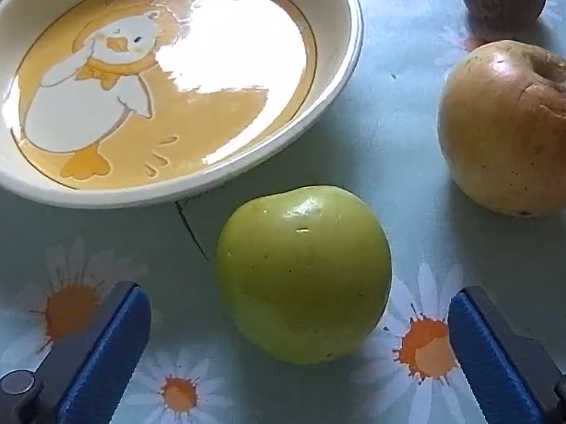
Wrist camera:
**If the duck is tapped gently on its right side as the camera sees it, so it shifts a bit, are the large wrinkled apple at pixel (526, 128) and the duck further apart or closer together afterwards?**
further apart

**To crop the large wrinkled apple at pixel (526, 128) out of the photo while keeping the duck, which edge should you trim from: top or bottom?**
bottom

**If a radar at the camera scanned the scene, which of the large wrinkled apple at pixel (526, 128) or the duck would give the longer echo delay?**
the duck

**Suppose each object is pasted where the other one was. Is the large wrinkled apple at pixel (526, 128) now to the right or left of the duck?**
left

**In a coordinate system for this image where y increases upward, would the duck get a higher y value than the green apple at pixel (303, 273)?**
yes

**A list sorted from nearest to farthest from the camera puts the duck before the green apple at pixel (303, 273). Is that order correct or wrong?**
wrong

